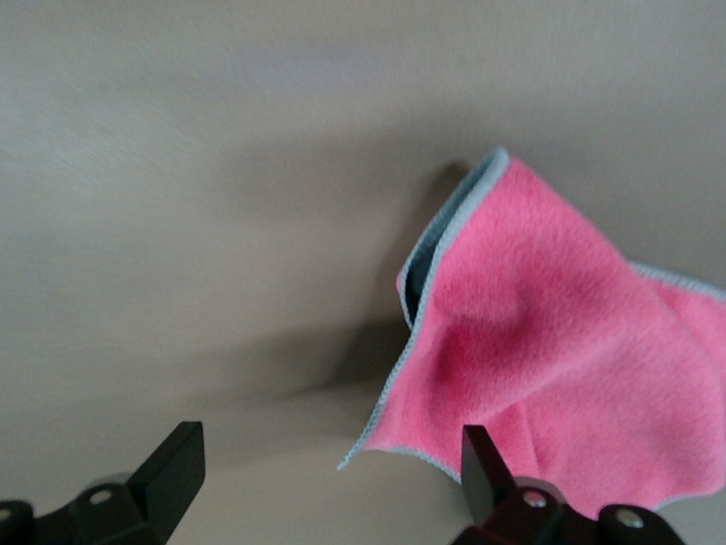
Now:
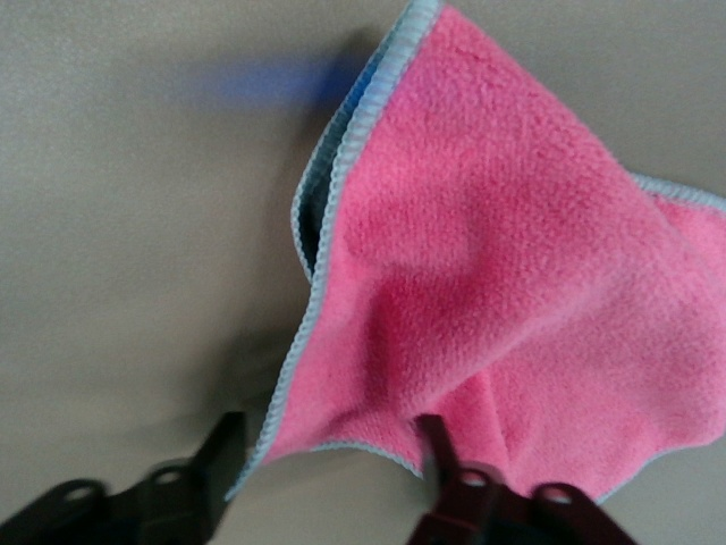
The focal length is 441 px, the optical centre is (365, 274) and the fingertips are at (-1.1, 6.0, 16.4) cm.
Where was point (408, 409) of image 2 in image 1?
[465, 424]
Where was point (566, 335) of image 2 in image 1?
[587, 382]
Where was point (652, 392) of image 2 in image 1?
[659, 439]
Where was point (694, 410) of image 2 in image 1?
[695, 457]
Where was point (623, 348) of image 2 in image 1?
[632, 396]
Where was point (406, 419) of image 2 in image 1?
[462, 433]
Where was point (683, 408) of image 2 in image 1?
[685, 455]
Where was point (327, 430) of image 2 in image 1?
[400, 436]
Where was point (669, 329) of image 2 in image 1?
[667, 383]
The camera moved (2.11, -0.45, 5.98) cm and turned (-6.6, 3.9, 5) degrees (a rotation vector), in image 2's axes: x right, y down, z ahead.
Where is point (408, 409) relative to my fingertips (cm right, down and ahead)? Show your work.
In image 1: (465, 424)
Lens distortion: small
With the camera's turn undone = (465, 424) rotated by (6.6, -3.9, -5) degrees = (441, 360)
Shift in y = 360 - 409 = -49 px
Pixels from centre = 360 - 274 = 86 px
Depth = (focal length · move down - pixels from centre · move ahead) / shift = (441 · (-0.45) - 86 · 5.98) / (-49) = (-198.45 - 514.28) / (-49) = -712.73 / (-49) = 14.5 cm
Right of the camera = (x - centre x) · depth / focal length = (408 - 365) · 14.5 / 441 = 1.4 cm
Down from the camera = (y - centre y) · depth / focal length = (409 - 274) · 14.5 / 441 = 4.4 cm
Offset = (right, down, depth) - fingertips = (1.4, 4.4, 14.5) - (-1.1, 6.0, 16.4) = (2.5, -1.6, -1.9) cm
Between the fingers? maybe
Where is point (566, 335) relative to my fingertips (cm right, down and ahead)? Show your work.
In image 1: (587, 382)
Lens distortion: small
With the camera's turn undone = (587, 382) rotated by (6.6, -3.9, -5) degrees = (553, 310)
Shift in y = 310 - 335 = -25 px
Pixels from centre = 310 - 274 = 36 px
Depth = (focal length · move down - pixels from centre · move ahead) / shift = (441 · (-0.45) - 36 · 5.98) / (-25) = (-198.45 - 215.28) / (-25) = -413.73 / (-25) = 16.5 cm
Right of the camera = (x - centre x) · depth / focal length = (566 - 365) · 16.5 / 441 = 7.5 cm
Down from the camera = (y - centre y) · depth / focal length = (335 - 274) · 16.5 / 441 = 2.3 cm
Offset = (right, down, depth) - fingertips = (7.5, 2.3, 16.5) - (-1.1, 6.0, 16.4) = (8.6, -3.7, 0.1) cm
Between the fingers? no
